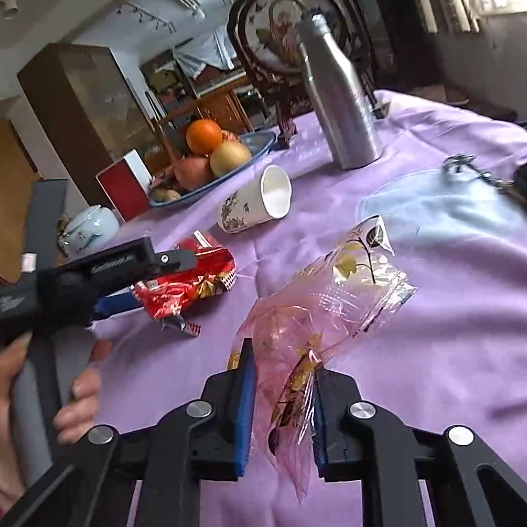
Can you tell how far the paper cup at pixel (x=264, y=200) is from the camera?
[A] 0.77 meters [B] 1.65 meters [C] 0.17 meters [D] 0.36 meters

[D]

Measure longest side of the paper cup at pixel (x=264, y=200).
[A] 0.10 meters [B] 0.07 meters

[A]

